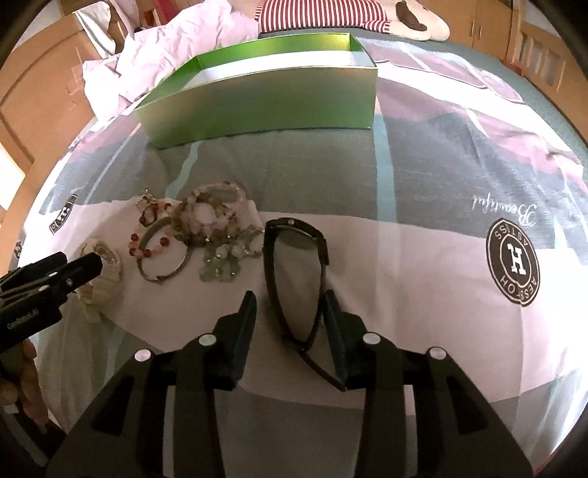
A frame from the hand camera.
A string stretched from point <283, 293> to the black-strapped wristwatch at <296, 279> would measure 12 mm.
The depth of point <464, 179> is 165 mm.
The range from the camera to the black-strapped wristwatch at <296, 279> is 145 mm.
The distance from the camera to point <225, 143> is 226 mm.
